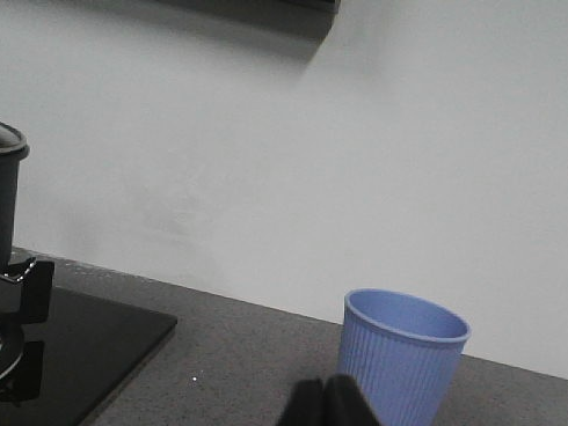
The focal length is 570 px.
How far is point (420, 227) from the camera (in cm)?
57.6
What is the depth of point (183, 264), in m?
0.614
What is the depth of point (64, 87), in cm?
58.1
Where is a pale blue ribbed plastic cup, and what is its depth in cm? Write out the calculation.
Location: (403, 368)
Edges: (339, 346), (446, 390)
Size in the image = sqrt((446 - 339)**2 + (390 - 346)**2) = 116 px
Real size ~ 7.3 cm
Depth = focal length * real size / size in the image = 570 * 7.3 / 116 = 35.9 cm
